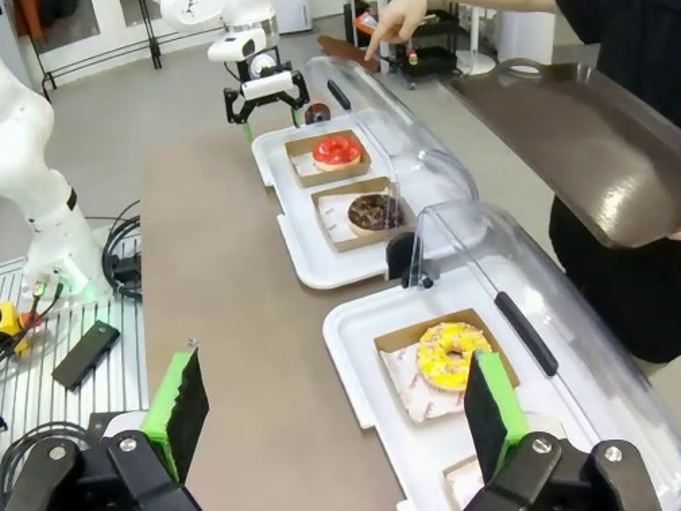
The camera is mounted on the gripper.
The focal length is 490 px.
The z-distance from the camera to point x=331, y=19 is 415 centimeters.
Relative to the camera, point x=77, y=34 sits at a depth of 356 centimeters.
From the look of it, point x=146, y=289 is 74 centimeters from the camera.
